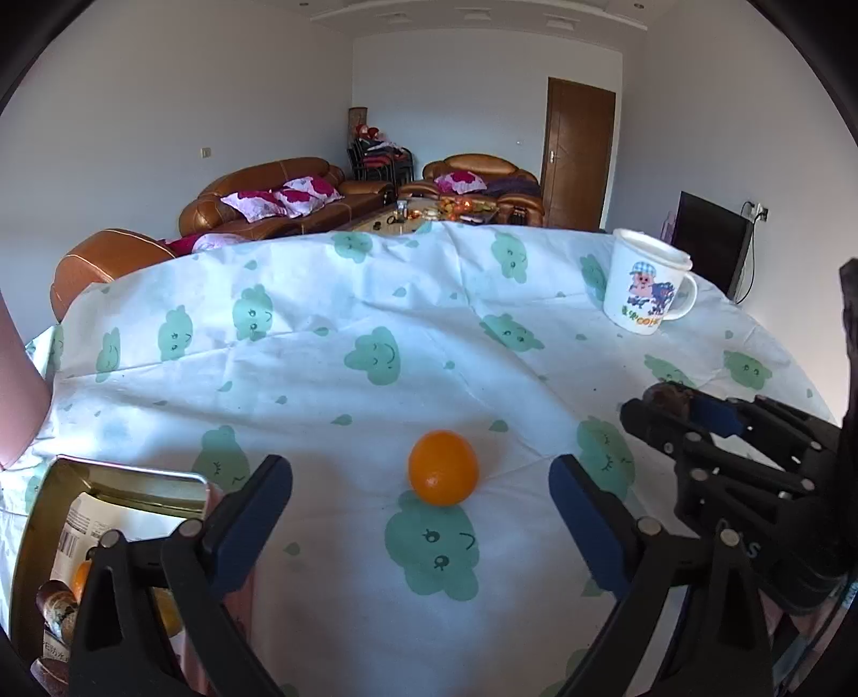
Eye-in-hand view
Is the orange small enough across to fit a 9cm opening? Answer: Yes
What's the distance between the brown fruit at column 665, row 400 and the orange at column 443, row 468? Answer: Close to 11.9cm.
